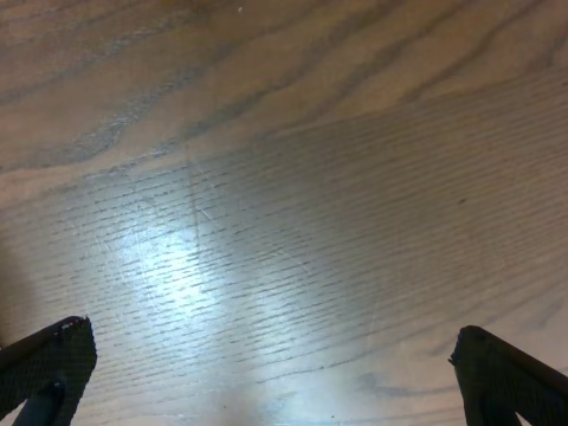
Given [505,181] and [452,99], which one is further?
[505,181]

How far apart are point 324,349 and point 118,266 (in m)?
0.14

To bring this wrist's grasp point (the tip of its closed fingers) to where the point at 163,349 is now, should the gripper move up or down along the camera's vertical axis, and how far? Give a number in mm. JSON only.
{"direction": "down", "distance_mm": 53}

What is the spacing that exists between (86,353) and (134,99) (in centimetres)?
12.6

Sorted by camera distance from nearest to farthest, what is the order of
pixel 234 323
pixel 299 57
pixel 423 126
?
pixel 299 57
pixel 423 126
pixel 234 323

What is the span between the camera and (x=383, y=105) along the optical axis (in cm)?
19.6

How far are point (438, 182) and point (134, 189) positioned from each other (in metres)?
0.17

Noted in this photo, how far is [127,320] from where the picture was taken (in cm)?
23.2

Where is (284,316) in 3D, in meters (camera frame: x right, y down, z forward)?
(0.000, 0.066, 0.244)

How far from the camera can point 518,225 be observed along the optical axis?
236 millimetres

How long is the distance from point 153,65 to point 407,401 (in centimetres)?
28.5

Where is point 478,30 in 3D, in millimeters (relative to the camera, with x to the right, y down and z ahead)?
(94, -88, 187)

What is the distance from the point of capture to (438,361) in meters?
0.28

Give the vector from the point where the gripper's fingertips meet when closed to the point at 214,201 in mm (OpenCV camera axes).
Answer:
(-34, -41, 112)

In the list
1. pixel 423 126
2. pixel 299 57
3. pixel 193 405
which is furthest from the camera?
pixel 193 405

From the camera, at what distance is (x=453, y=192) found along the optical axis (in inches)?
8.70

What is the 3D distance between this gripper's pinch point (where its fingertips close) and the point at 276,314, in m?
0.15

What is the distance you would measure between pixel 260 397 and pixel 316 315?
0.08 meters

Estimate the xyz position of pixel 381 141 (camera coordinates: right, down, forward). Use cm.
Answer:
(5.1, -3.8, 20.4)

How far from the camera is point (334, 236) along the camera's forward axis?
0.22 m

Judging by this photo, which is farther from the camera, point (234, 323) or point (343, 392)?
point (343, 392)

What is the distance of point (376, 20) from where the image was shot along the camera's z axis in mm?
180

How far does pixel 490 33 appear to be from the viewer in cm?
18.8

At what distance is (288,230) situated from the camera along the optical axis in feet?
0.72

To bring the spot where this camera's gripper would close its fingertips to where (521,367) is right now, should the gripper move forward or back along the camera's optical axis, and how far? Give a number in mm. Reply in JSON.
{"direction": "back", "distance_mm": 22}

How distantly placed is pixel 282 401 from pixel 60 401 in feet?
0.72

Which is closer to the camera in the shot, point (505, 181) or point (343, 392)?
point (505, 181)
